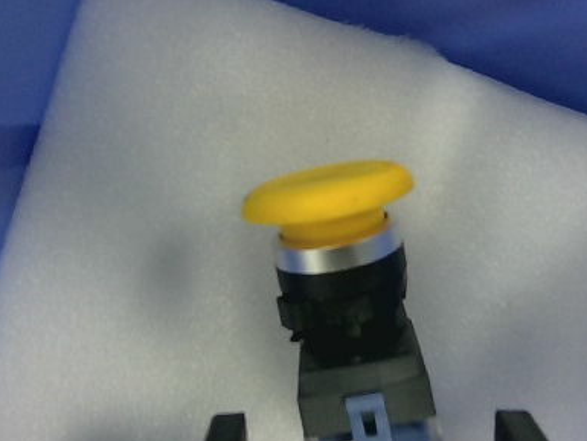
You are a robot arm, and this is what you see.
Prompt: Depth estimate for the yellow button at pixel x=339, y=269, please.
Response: I'd say 151 mm.

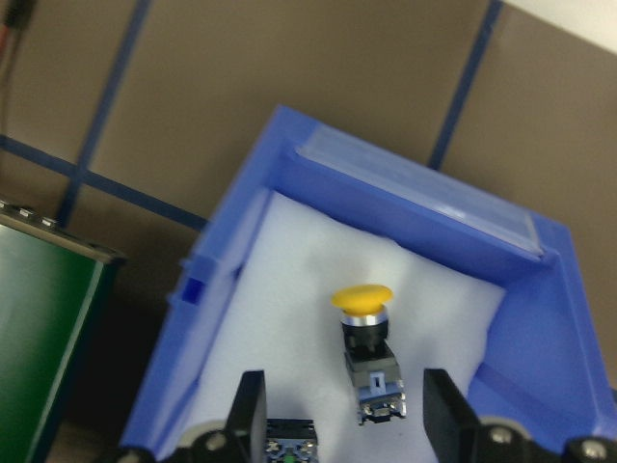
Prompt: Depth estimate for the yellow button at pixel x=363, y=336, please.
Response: I'd say 270 mm.

